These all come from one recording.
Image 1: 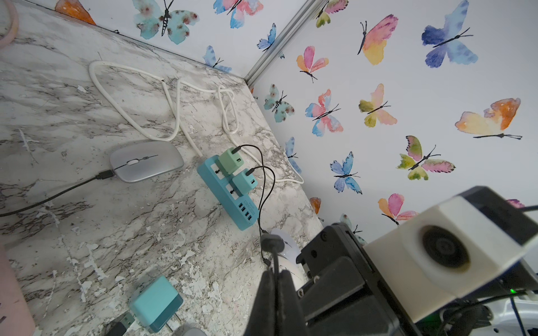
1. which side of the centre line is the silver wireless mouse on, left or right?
Left
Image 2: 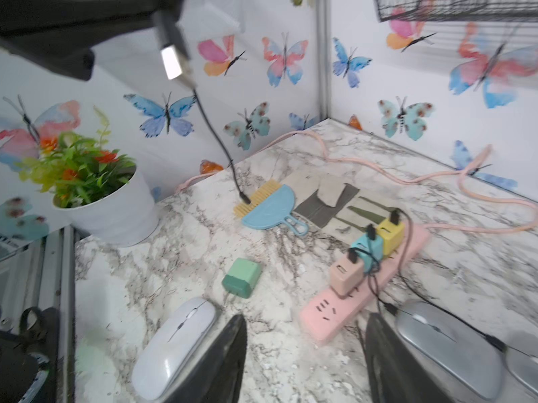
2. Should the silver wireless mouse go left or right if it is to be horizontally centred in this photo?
Left
